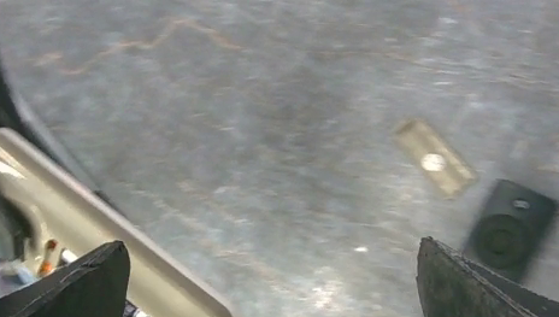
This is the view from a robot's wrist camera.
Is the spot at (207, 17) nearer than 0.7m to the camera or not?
Yes.

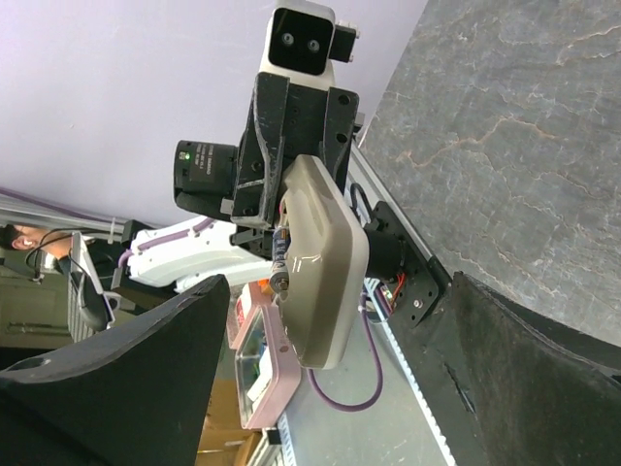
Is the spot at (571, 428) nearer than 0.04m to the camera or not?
No.

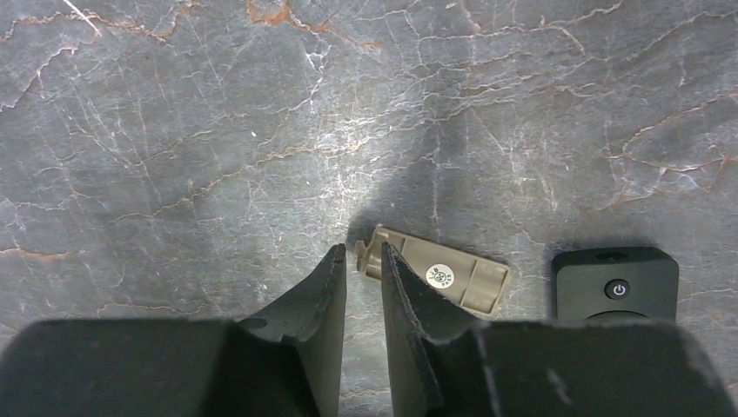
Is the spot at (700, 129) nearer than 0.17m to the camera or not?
Yes.

